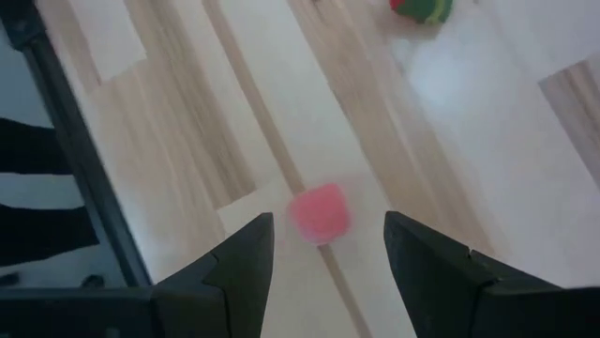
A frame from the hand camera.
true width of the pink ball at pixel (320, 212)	3 centimetres
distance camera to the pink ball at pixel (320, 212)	15 centimetres
